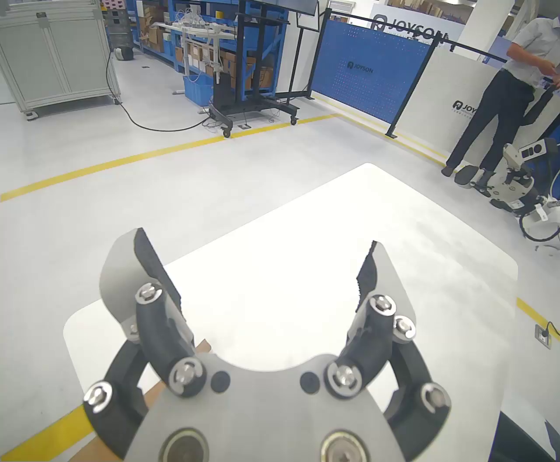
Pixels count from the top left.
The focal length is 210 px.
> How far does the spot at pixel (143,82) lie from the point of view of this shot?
2.93 m
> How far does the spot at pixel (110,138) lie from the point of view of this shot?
1.77 m
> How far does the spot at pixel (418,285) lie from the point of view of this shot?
0.47 m
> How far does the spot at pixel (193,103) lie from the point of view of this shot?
2.61 m
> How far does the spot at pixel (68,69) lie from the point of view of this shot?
1.79 m
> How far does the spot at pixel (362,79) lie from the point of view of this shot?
2.82 m
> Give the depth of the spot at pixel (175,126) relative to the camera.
2.09 m
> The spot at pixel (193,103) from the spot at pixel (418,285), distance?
3.09 m
